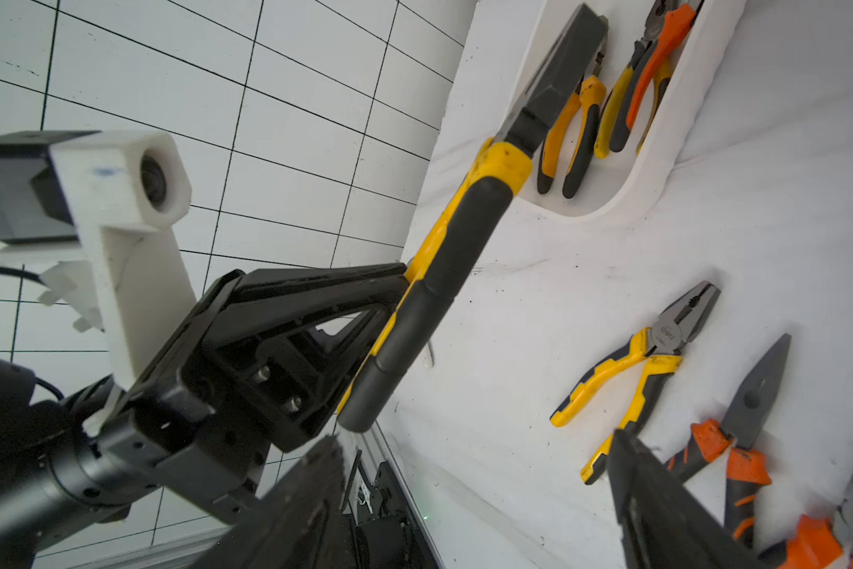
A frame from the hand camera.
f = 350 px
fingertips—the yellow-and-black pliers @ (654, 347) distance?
I estimate 212 millimetres.
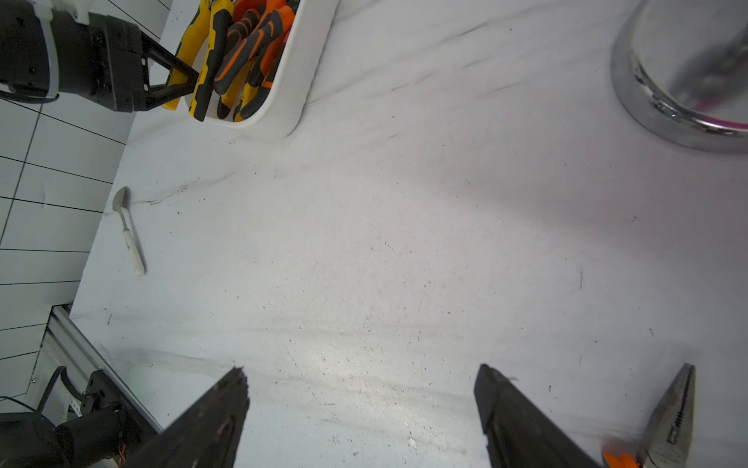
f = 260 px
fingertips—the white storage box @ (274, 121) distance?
I estimate 290 millimetres.
